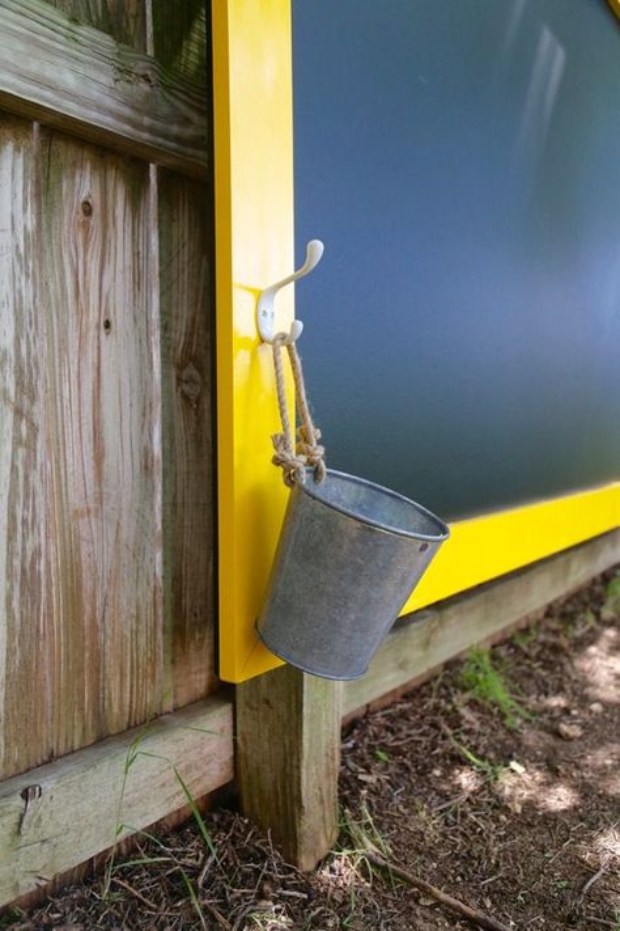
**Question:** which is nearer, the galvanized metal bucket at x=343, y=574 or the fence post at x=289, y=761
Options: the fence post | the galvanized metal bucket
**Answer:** the galvanized metal bucket

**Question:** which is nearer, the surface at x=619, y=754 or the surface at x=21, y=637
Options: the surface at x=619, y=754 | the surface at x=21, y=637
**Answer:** the surface at x=21, y=637

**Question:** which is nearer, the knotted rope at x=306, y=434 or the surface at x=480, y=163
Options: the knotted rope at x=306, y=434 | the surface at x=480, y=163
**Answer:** the knotted rope at x=306, y=434

